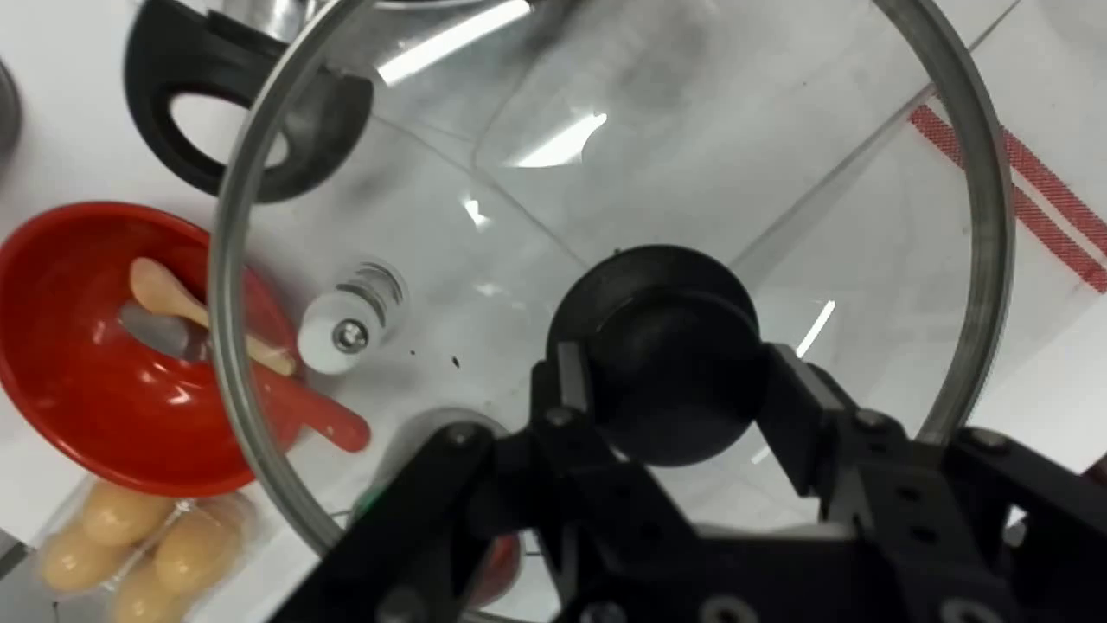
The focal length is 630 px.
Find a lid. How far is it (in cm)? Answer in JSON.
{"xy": [590, 131], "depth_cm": 31.4}
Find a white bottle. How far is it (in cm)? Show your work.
Location: (355, 314)
Endpoints: (326, 291), (378, 345)
Apparent size = sqrt((378 - 326)**2 + (345 - 291)**2) = 75 px
Physical size ~ 3.7 cm
Distance from the camera = focal length * physical size / apparent size = 630 * 3.7 / 75 = 31.1 cm
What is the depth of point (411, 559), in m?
0.088
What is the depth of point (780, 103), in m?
0.304
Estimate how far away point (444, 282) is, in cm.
35.3
